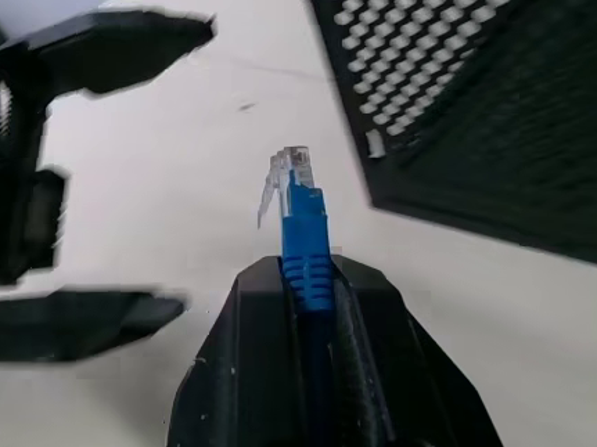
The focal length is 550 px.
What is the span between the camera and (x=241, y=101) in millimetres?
394

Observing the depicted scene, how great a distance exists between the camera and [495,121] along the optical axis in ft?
0.698

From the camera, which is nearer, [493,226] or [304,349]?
[304,349]

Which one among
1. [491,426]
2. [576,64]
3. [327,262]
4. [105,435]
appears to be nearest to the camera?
[491,426]

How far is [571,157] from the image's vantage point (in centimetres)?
20.9

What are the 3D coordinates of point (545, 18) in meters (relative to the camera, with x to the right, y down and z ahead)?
(0.074, -0.062, 0.171)

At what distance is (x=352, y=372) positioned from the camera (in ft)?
0.230

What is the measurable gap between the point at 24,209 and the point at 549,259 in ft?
0.699

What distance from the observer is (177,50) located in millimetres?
179

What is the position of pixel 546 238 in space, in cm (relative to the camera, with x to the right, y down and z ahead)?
(10.6, 0.7, 24.4)

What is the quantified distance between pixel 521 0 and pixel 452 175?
9.0cm

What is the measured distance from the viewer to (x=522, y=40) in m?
0.181

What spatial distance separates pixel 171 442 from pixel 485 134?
19.1 cm

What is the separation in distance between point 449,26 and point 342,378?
15.2cm

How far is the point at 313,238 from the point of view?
3.57 inches

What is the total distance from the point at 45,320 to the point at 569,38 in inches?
6.99

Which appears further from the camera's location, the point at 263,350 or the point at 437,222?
the point at 437,222

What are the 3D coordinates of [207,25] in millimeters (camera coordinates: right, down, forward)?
(-31, -67, 183)

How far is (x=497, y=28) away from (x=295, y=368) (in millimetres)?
155

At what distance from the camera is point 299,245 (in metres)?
0.090

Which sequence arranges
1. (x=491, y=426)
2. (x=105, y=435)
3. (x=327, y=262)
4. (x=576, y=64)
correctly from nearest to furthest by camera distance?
(x=491, y=426), (x=327, y=262), (x=576, y=64), (x=105, y=435)

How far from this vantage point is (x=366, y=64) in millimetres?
221

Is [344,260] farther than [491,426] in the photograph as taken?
Yes
